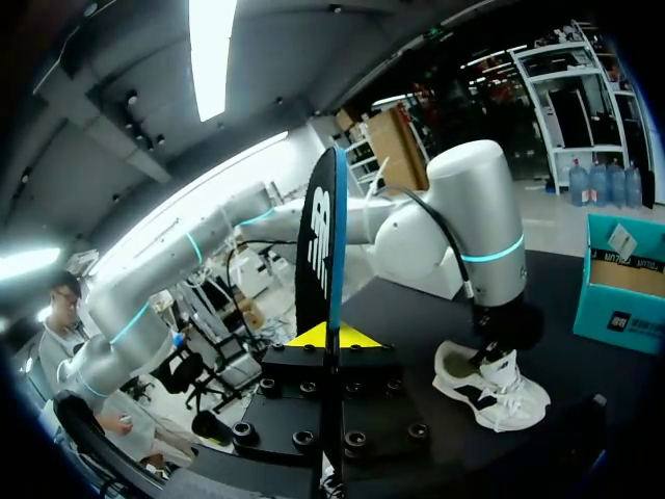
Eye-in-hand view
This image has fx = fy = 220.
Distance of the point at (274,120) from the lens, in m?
About 4.352 meters
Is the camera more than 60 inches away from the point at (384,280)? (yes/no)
No
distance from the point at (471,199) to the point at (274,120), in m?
About 5.235 meters
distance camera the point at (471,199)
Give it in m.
About 0.183 meters
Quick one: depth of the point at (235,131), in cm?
About 403.9 centimeters
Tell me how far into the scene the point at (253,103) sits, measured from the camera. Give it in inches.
About 142.1 inches
